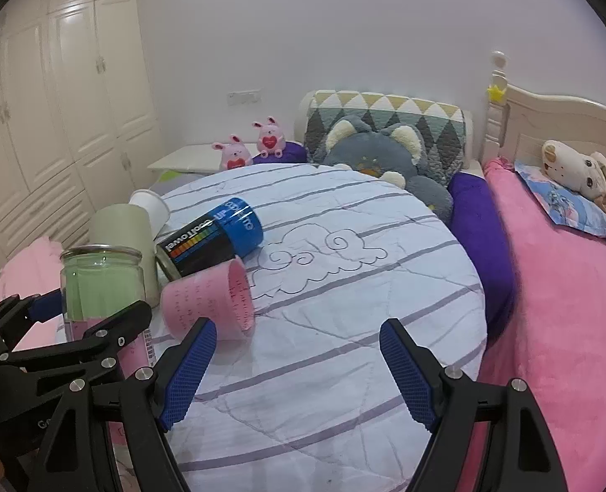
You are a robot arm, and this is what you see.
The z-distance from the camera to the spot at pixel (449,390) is 0.062 metres.
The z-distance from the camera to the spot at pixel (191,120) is 1.520 metres.
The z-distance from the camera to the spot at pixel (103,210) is 0.199 metres.
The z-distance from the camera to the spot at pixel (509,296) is 0.402 metres.
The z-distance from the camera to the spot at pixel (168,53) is 1.206 metres.
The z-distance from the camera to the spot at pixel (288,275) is 0.261 metres.
